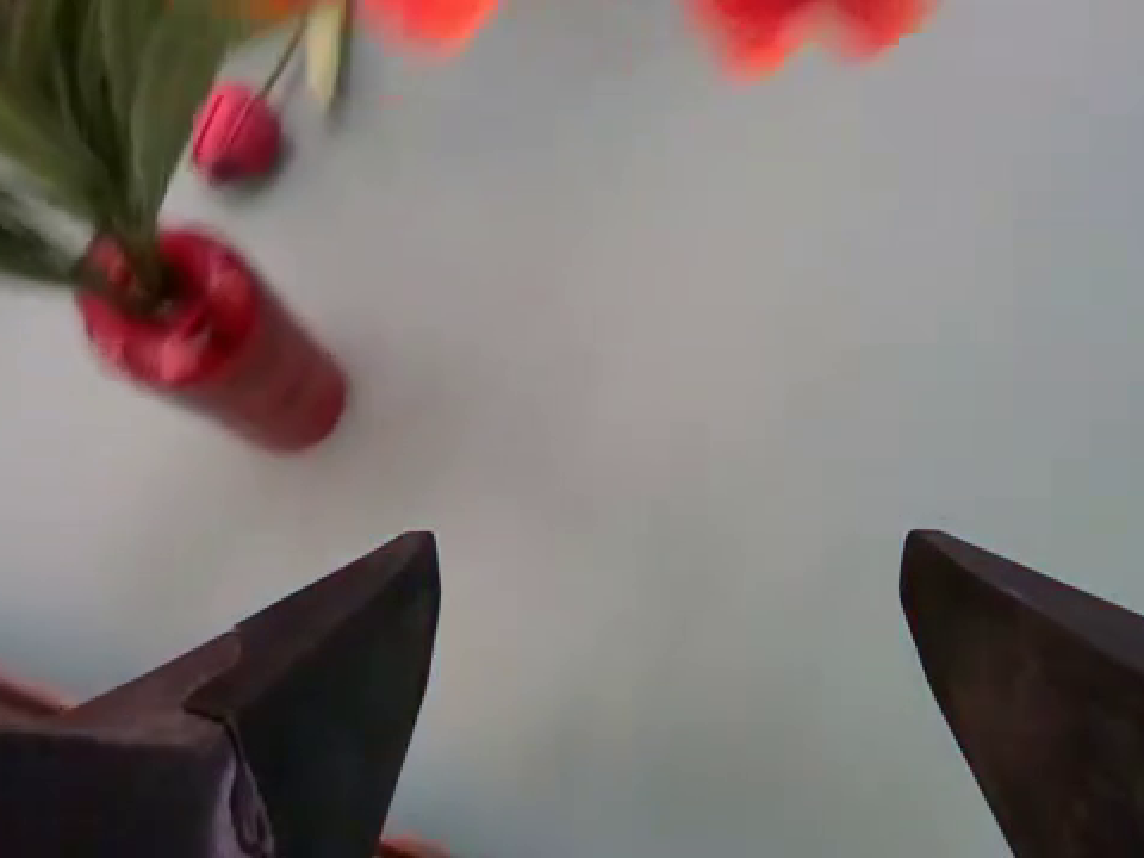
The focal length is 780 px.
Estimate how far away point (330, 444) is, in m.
0.332
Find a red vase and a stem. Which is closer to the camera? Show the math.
Red vase: pixel (225, 356), depth ≈ 22.0 cm
Stem: pixel (289, 51), depth ≈ 36.3 cm
Compare the depths: 22.0 < 36.3
Closer to the camera: red vase
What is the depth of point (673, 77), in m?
0.389
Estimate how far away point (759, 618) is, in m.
0.328
